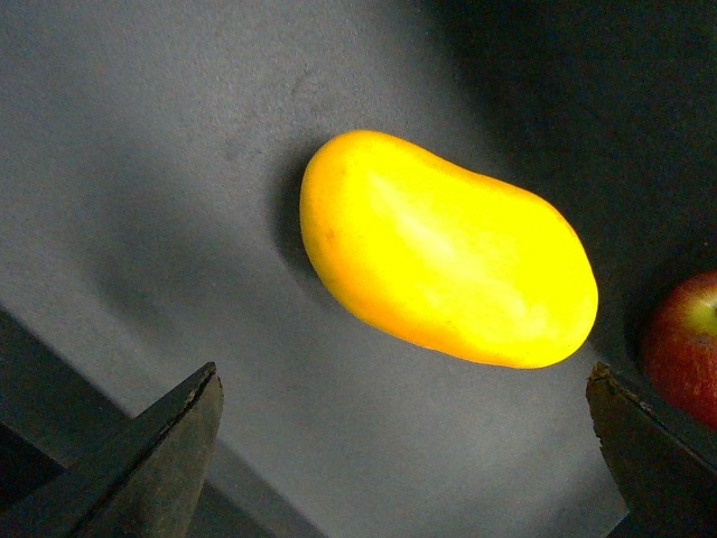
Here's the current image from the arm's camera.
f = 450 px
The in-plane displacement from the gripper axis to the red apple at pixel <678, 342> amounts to 127 mm to the right and 49 mm down.
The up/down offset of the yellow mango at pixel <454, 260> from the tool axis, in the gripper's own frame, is 13 mm up.
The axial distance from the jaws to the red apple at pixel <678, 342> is 72 mm.
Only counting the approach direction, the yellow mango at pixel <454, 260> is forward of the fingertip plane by 30 mm.
